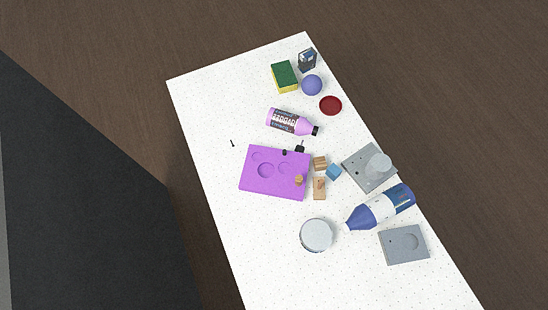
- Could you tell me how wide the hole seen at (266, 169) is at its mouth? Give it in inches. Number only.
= 1.9
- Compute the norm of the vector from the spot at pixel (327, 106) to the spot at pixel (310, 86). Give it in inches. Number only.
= 3.5
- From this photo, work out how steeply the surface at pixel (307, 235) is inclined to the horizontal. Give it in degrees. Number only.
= 0
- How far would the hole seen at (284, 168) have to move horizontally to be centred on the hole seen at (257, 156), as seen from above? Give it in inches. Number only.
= 3.4
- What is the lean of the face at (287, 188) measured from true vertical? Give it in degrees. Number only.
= 90
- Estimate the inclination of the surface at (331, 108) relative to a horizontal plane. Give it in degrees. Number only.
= 0
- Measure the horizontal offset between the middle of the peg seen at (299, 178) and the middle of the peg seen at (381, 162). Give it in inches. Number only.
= 8.5
